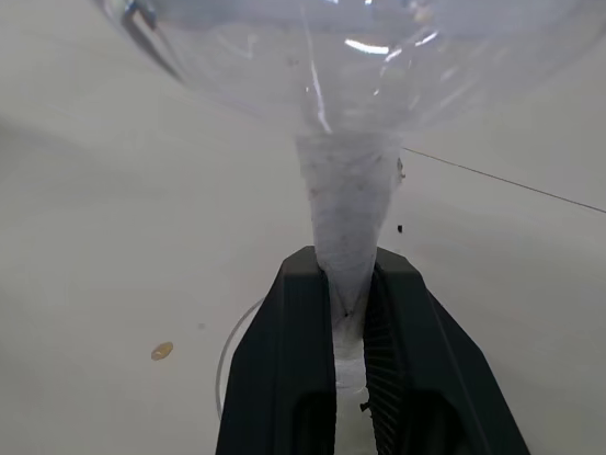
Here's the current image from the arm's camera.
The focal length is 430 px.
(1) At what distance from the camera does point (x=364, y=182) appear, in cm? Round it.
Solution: 7 cm.
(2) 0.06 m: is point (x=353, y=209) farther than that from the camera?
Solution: Yes.
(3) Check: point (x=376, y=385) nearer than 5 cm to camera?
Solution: No.
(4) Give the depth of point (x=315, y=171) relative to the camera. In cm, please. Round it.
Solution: 7 cm.
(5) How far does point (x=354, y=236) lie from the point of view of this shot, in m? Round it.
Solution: 0.07 m.
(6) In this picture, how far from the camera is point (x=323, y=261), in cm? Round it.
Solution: 8 cm.
